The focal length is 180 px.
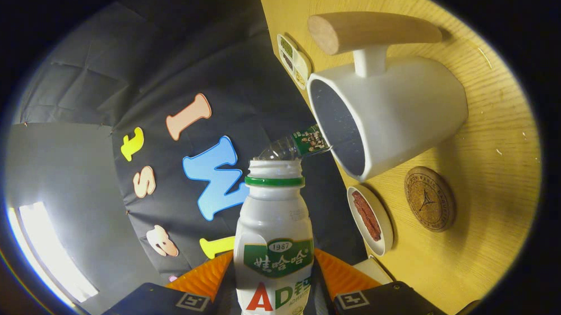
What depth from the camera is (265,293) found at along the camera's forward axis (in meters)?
0.084

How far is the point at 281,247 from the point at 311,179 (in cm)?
60.4

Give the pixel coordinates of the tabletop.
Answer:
(478, 237)

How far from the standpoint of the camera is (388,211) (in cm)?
26.9

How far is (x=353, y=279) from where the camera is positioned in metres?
0.076

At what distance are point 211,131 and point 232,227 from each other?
0.488m

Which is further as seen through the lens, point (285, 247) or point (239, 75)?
point (239, 75)

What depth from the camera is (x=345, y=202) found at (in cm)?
66.0

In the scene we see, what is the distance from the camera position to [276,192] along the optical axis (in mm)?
101

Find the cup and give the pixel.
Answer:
(389, 114)

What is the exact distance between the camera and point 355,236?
639mm

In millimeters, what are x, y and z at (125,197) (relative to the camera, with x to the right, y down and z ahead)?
(-950, 244, 802)

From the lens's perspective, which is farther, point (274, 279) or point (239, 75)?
point (239, 75)

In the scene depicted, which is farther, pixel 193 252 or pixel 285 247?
pixel 193 252

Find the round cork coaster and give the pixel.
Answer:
(429, 198)

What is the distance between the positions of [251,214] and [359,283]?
79 millimetres

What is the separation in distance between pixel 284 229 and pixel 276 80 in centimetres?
77.7

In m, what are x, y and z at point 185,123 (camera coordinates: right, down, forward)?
(-0.437, -0.193, 0.769)

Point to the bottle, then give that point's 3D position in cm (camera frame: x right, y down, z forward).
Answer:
(275, 249), at (-0.3, 5.8, 9.0)

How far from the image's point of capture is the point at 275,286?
8.5 centimetres

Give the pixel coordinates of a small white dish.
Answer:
(371, 221)

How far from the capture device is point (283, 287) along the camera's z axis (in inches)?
3.40
